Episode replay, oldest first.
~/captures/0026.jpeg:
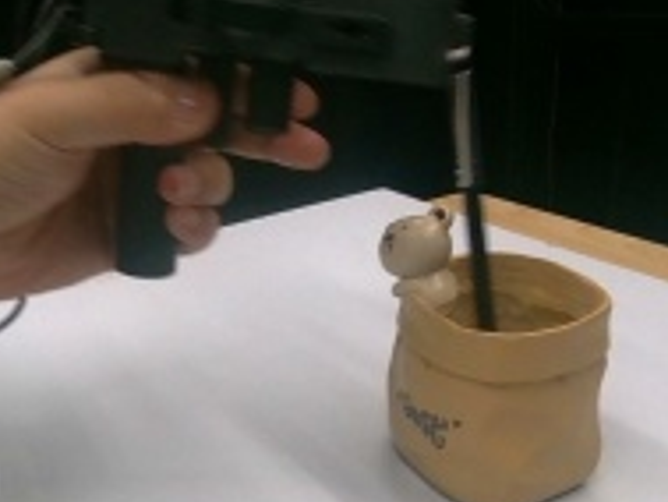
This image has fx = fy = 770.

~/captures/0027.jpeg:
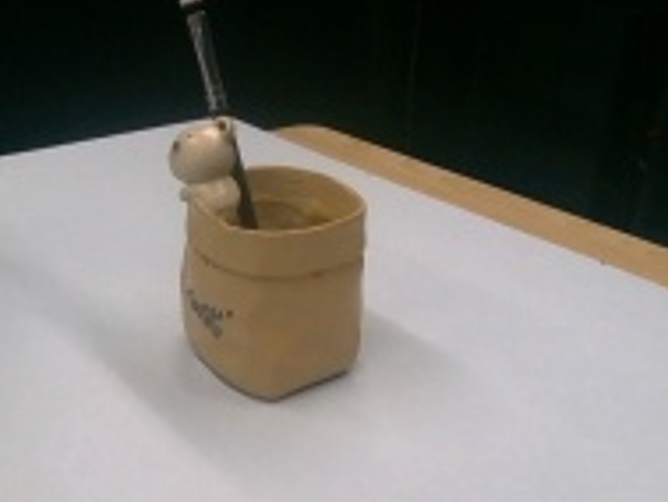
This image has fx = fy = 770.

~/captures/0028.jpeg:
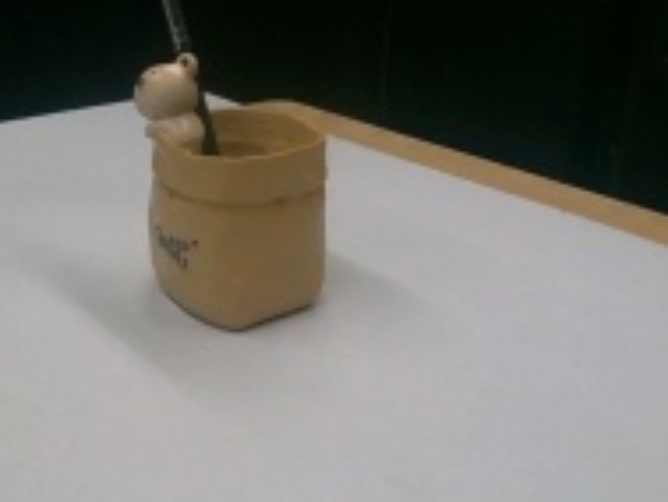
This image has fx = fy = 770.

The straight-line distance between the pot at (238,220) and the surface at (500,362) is 0.120m.
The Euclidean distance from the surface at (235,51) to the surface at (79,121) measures 0.889m.
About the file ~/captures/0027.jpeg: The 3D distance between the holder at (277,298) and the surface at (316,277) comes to 0.017m.
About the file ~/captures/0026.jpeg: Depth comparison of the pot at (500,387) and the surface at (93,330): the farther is the surface at (93,330).
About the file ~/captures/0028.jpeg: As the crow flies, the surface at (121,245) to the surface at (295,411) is 0.172m.
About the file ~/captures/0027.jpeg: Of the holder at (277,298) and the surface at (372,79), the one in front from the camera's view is the holder at (277,298).
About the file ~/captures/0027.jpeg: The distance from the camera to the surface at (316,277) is 0.299m.
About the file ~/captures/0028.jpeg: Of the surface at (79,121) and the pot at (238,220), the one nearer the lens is the pot at (238,220).
